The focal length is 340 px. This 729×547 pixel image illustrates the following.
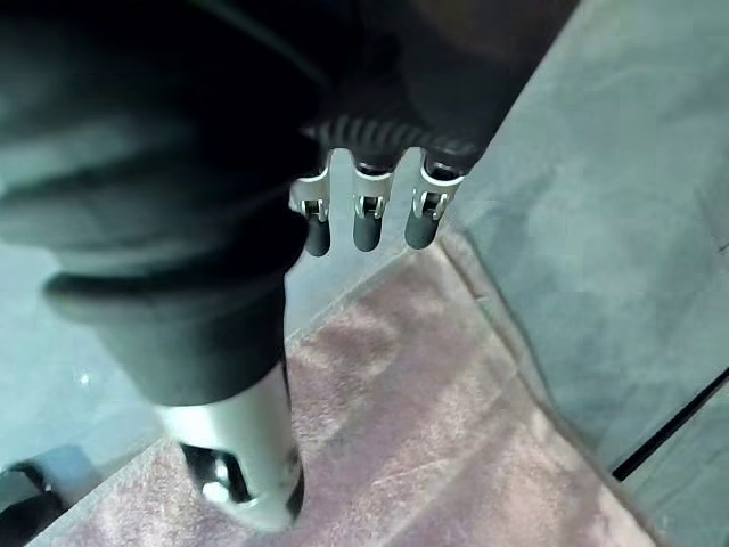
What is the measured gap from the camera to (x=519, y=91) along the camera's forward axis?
0.078 m

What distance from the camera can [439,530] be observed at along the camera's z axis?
10.47 inches

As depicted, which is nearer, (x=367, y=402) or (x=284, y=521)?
(x=284, y=521)

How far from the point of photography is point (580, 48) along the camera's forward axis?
28.3 centimetres

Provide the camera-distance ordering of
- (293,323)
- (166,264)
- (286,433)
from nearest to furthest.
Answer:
(166,264) < (286,433) < (293,323)

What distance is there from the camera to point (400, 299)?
26.5cm

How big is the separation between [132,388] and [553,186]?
35.8cm

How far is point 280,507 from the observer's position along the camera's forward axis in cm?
9.4

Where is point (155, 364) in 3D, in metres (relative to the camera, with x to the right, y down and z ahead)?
(-0.036, 0.014, 0.062)

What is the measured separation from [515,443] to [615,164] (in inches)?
9.85

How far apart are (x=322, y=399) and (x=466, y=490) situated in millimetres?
137

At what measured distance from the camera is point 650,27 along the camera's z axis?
29.3 centimetres

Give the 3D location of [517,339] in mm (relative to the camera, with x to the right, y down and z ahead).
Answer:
(135, 44, 280)

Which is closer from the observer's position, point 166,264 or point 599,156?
point 166,264

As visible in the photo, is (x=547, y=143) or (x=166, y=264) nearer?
(x=166, y=264)

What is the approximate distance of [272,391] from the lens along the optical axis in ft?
0.255

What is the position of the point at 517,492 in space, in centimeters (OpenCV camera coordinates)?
(13.3, 16.8, 27.5)

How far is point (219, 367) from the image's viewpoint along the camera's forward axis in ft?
0.216

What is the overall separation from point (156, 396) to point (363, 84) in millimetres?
75

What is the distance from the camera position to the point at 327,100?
65 millimetres

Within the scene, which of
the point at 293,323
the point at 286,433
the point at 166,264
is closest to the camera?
the point at 166,264

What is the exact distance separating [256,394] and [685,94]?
1.442 feet

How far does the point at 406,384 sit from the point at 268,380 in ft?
0.686
